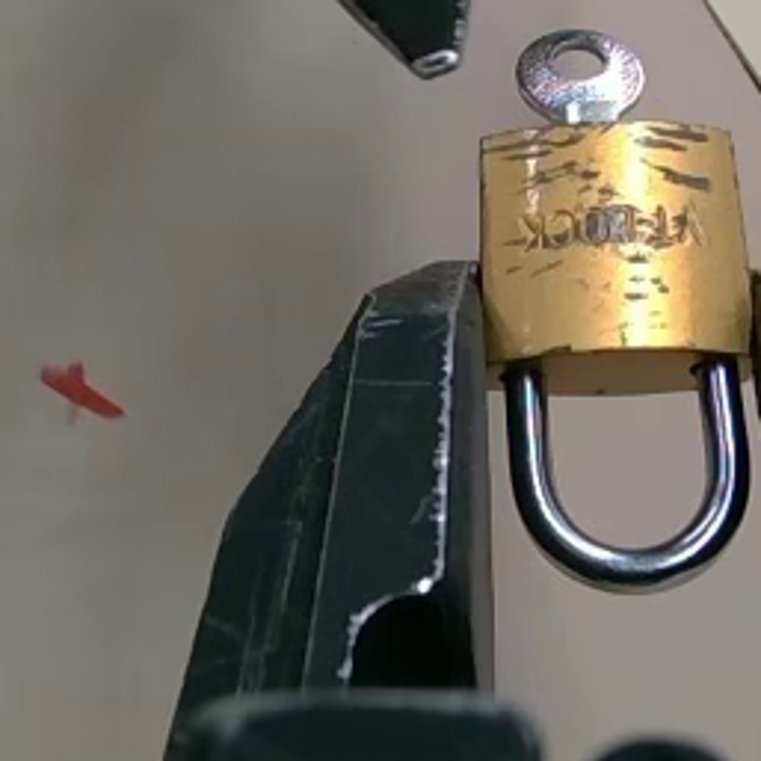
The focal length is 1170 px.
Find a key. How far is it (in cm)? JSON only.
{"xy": [578, 78], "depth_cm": 12.0}
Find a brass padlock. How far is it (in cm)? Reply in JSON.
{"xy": [614, 250], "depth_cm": 10.4}
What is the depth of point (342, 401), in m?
0.076
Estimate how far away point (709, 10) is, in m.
0.390
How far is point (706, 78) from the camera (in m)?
0.366
